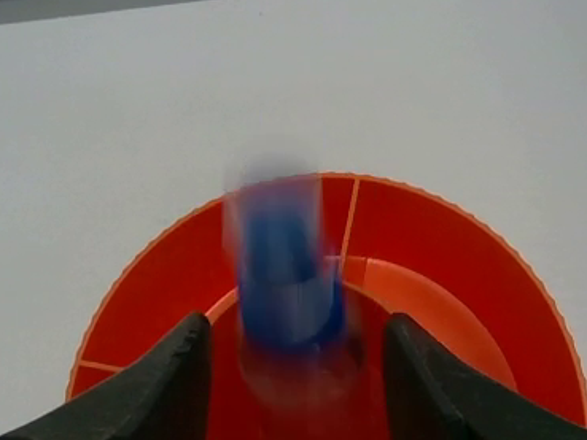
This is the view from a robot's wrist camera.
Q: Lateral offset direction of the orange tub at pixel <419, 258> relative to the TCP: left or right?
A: right
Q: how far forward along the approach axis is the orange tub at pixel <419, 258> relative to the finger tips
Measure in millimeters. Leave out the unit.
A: 43
